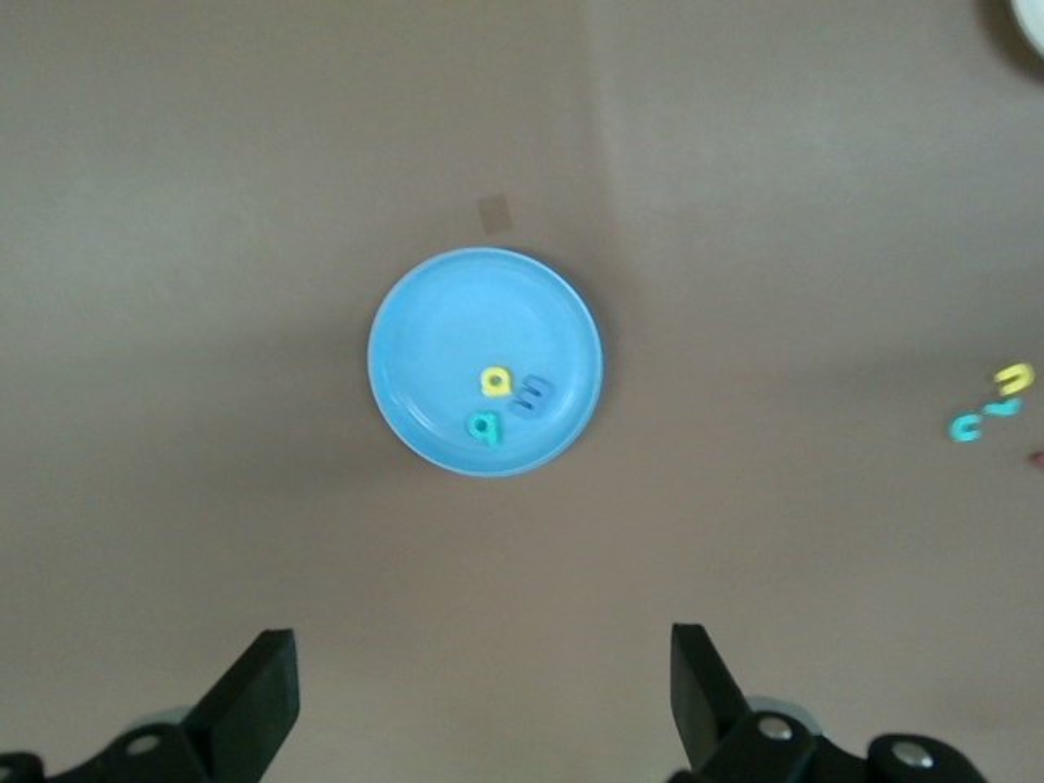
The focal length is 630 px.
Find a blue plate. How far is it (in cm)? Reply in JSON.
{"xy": [483, 359], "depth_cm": 55.6}
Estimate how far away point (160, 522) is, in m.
0.612
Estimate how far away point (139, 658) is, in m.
0.654
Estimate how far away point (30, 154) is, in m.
0.523
